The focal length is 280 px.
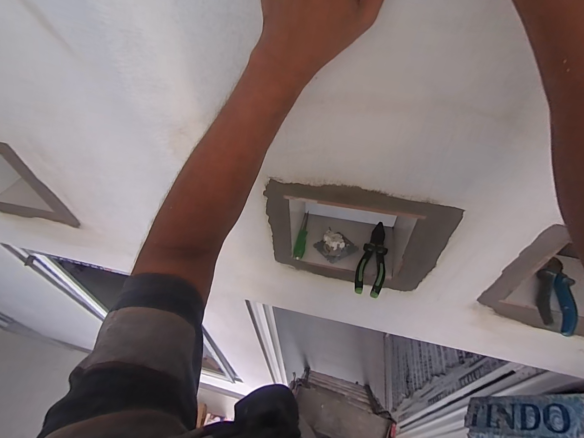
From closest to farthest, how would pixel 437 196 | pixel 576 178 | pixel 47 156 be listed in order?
1. pixel 576 178
2. pixel 437 196
3. pixel 47 156

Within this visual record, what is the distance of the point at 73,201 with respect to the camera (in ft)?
2.177

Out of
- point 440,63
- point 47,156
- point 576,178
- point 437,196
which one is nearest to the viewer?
point 576,178

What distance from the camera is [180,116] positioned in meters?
0.393

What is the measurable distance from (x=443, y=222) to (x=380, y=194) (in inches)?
4.14

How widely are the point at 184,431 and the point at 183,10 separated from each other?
39.4 centimetres

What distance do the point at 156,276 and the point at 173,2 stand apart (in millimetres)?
282

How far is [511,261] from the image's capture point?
1.437 feet

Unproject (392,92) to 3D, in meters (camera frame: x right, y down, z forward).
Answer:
(0.109, -0.138, 0.309)

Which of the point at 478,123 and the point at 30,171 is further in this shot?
the point at 30,171

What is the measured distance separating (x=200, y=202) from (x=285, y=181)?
7.46 inches

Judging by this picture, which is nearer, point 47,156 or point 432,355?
point 47,156

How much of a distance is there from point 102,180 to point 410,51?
0.622 m

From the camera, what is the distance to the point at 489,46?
0.831 feet

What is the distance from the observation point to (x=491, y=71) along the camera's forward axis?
0.266 meters

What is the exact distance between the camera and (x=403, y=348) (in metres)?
2.081

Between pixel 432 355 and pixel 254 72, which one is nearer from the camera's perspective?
pixel 254 72

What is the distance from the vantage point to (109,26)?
334mm

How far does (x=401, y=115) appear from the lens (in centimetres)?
32.2

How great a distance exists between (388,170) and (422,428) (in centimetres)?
193.8

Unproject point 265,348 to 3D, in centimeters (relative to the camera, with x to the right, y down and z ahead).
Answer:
(-10.0, 49.4, 107.6)

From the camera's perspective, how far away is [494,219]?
0.386 metres

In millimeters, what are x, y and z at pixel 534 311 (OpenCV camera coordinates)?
(431, 165, 503)
